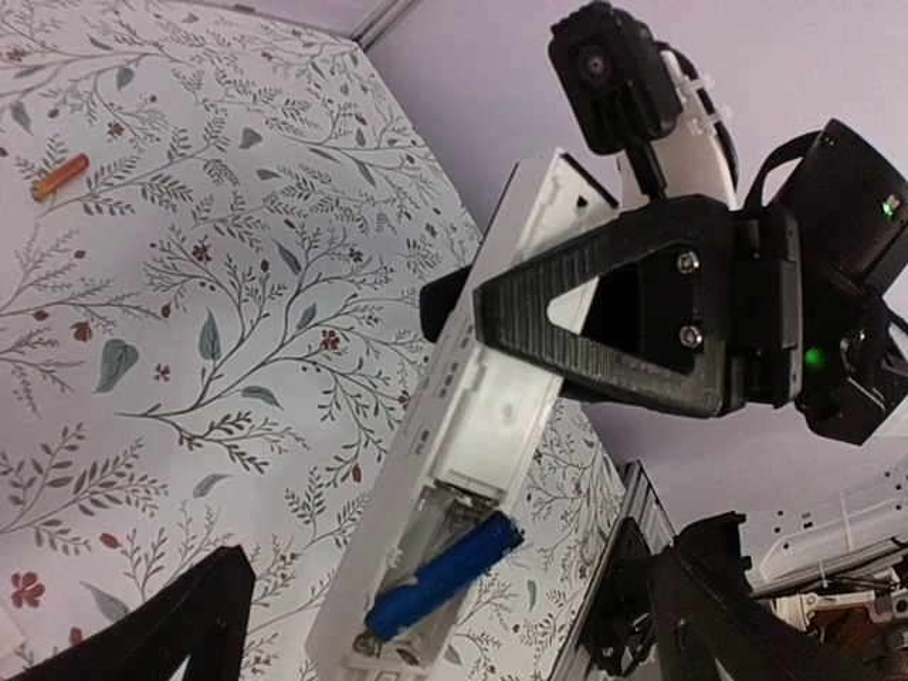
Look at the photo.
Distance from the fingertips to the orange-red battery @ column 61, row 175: 11.5 in.
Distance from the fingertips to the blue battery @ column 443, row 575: 0.3 in.
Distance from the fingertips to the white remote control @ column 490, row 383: 1.8 in.
